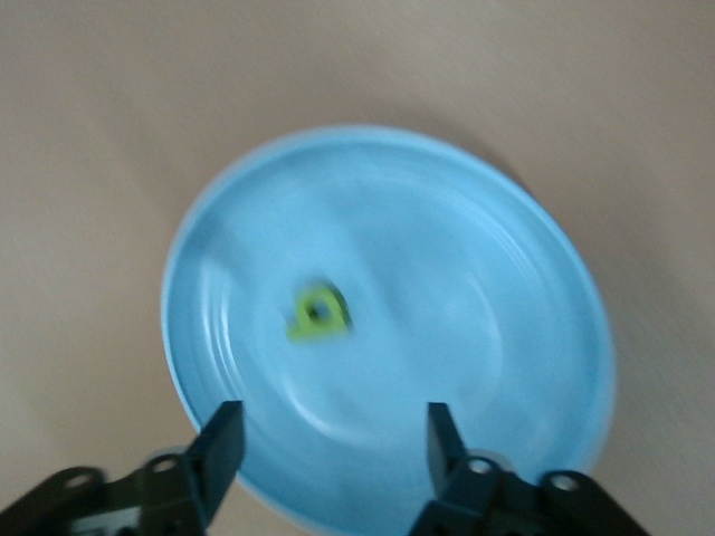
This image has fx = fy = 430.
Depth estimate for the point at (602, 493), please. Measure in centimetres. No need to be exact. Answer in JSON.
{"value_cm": 10}
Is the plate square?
No, it's round.
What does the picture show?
A small green letter-like piece lies on a round blue plate on a beige surface, with two black gripper fingers at the bottom edge.
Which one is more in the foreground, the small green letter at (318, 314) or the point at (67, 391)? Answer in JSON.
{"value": "small green letter at (318, 314)"}
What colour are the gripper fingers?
The gripper fingers are black.
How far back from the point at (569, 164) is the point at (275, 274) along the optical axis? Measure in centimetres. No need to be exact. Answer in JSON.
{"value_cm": 4}
